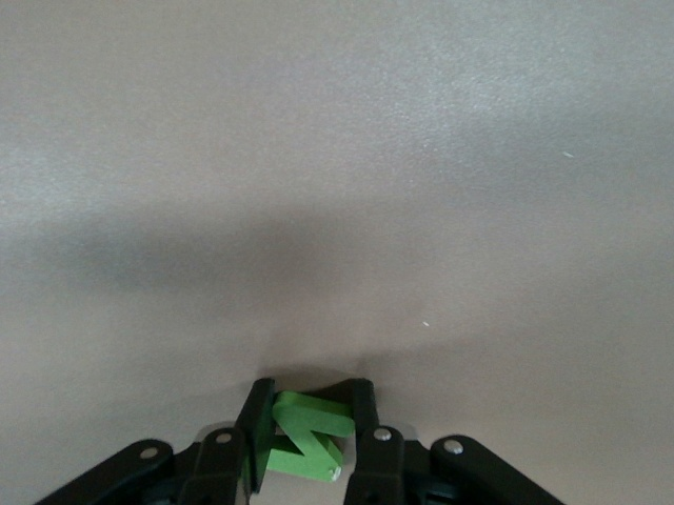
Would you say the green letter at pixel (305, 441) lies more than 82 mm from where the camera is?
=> Yes.
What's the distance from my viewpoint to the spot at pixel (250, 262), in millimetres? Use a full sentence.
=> From the viewpoint of this photo, the spot at pixel (250, 262) is 148 mm away.
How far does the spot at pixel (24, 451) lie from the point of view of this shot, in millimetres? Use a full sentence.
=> The spot at pixel (24, 451) appears at a camera distance of 160 mm.
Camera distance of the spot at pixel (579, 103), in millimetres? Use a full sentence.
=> In this image, the depth of the spot at pixel (579, 103) is roughly 141 mm.
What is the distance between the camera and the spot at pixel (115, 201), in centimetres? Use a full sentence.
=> Measured from the camera, the spot at pixel (115, 201) is 14.3 cm away.
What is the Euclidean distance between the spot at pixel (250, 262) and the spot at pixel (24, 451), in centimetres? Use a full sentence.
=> The vector from the spot at pixel (250, 262) to the spot at pixel (24, 451) has a length of 12.0 cm.
